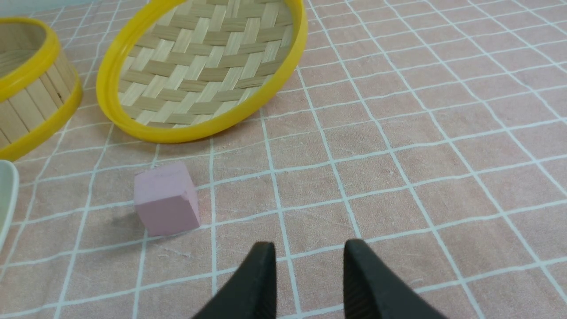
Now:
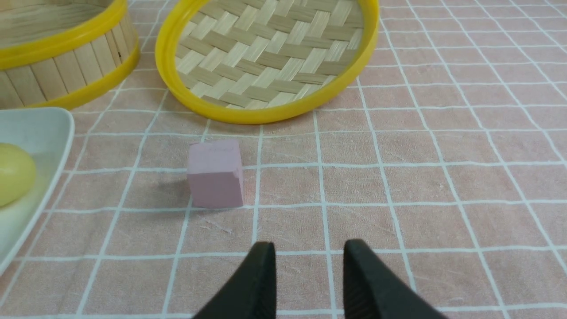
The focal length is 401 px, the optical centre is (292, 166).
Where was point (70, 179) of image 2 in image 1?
[22, 230]
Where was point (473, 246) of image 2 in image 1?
[427, 226]
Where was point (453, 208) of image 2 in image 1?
[404, 191]
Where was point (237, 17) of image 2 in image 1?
[173, 42]
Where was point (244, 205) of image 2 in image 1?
[201, 226]
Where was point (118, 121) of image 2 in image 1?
[66, 162]
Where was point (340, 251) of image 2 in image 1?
[300, 254]
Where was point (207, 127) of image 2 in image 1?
[156, 154]
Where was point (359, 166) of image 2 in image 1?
[310, 166]
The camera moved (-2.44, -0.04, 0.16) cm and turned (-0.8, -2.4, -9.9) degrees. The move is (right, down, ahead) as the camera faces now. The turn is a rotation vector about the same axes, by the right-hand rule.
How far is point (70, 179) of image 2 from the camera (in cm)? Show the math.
Match in image 1: (22, 230)
Lens distortion: small
With the camera's turn undone = (22, 230) rotated by (0.8, 2.4, 9.9) degrees = (40, 178)
Shift in x = 40 − 70 = -30 px
Pixels from centre = 40 − 292 = -252 px
Depth = (focal length × move right − pixels from centre × move ahead) ÷ shift = (401 × (-2.44) − (-252) × 0.16) ÷ (-30) = (-978.44 − (-40.32)) ÷ (-30) = -938.12 ÷ (-30) = 31.3 cm
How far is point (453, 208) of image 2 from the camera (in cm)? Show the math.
Match in image 1: (404, 191)
Lens distortion: small
With the camera's turn undone = (404, 191) rotated by (0.8, 2.4, 9.9) degrees = (417, 206)
Shift in x = 417 − 453 = -36 px
Pixels from centre = 417 − 292 = 125 px
Depth = (focal length × move right − pixels from centre × move ahead) ÷ shift = (401 × (-2.44) − 125 × 0.16) ÷ (-36) = (-978.44 − 20) ÷ (-36) = -998.44 ÷ (-36) = 27.7 cm
